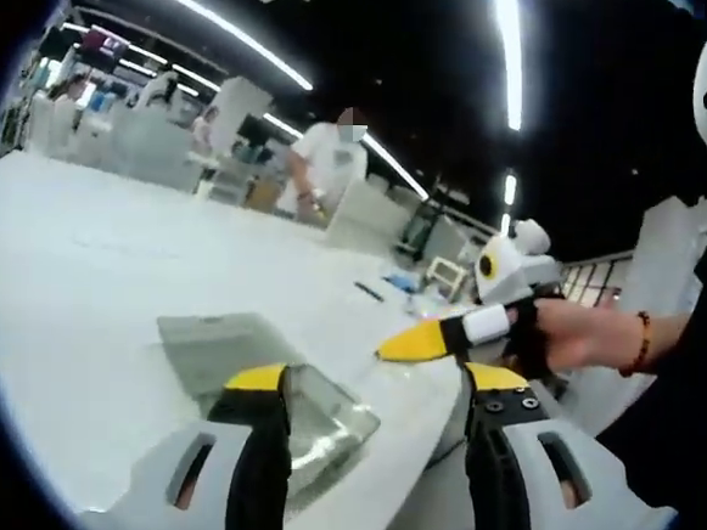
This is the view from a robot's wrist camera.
Measured from the camera, the spot at pixel [551, 142] is 2.19 metres away.
Measured from the camera, the spot at pixel [509, 406] is 0.07 metres away.
Measured from the camera, the spot at pixel [481, 89] is 2.16 metres away.
